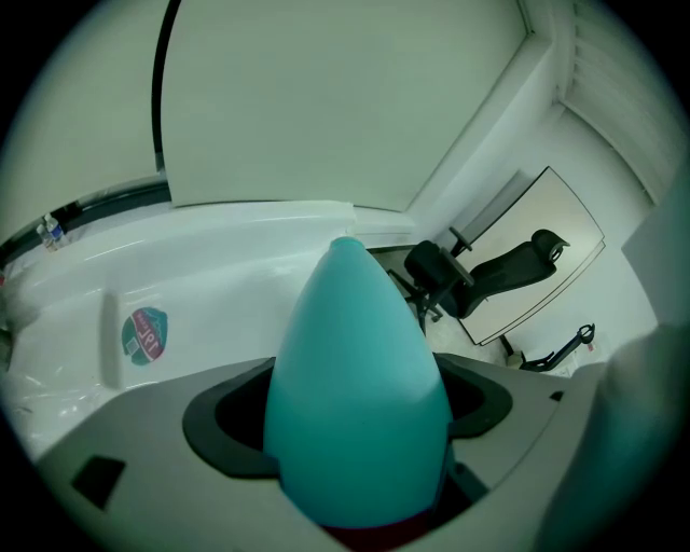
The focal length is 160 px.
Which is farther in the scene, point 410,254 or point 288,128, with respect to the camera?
point 410,254

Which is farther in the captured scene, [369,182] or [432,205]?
[432,205]

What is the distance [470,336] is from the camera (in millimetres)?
1540

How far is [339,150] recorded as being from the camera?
30.27 inches

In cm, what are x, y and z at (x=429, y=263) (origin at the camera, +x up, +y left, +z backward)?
(7.8, -50.8, -96.8)

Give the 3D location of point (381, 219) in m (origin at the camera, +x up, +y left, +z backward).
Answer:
(0.472, -0.266, -1.304)

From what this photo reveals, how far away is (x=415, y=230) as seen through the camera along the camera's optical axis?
62.86 inches

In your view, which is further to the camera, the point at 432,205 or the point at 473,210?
the point at 473,210

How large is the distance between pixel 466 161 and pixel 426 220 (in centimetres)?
68.0

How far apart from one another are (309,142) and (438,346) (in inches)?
66.99

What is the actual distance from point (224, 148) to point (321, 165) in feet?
1.65

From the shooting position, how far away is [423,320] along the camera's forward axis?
1153 millimetres

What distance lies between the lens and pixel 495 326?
1341 mm

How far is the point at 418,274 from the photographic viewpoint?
3.198ft

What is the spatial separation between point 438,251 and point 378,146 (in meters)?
0.82

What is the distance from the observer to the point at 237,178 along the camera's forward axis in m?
0.64

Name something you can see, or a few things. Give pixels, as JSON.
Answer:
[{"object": "teal spray bottle", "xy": [357, 356]}]

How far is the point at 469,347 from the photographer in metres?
1.43
